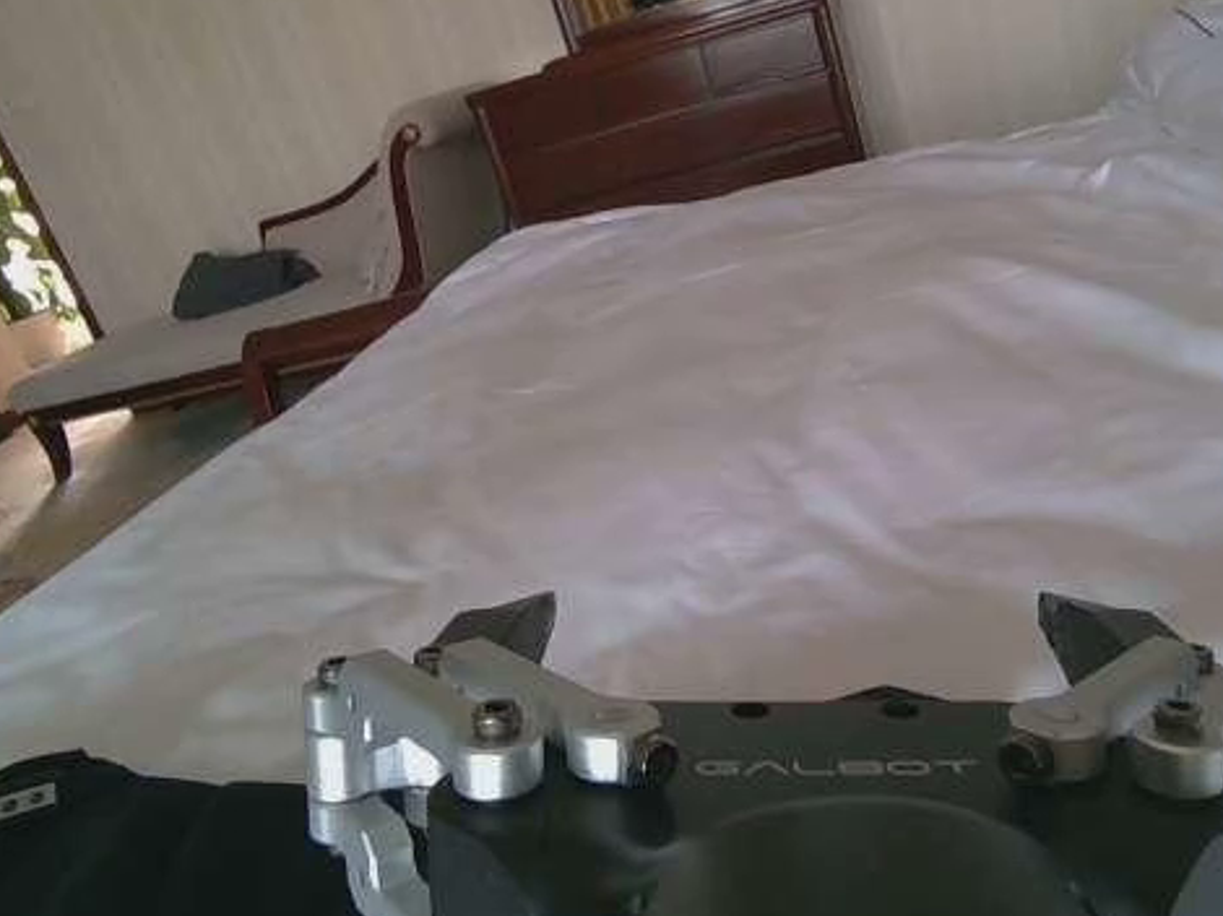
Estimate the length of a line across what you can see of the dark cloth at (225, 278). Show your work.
Actual size ≈ 44.7 cm
Edge pixels: (175, 293), (300, 257)
Apparent size = √((300 - 175)² + (293 - 257)²) = 130 px
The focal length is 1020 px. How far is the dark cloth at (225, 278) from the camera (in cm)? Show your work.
Distance from the camera = focal length × actual size / apparent size = 1020 × 44.7 / 130 = 350.7 cm
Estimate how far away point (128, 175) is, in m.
3.938
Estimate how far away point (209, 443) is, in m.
3.435
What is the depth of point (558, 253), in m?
1.503
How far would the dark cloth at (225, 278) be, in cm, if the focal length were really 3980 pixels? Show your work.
Distance from the camera = focal length × actual size / apparent size = 3980 × 44.7 / 130 = 1368.5 cm
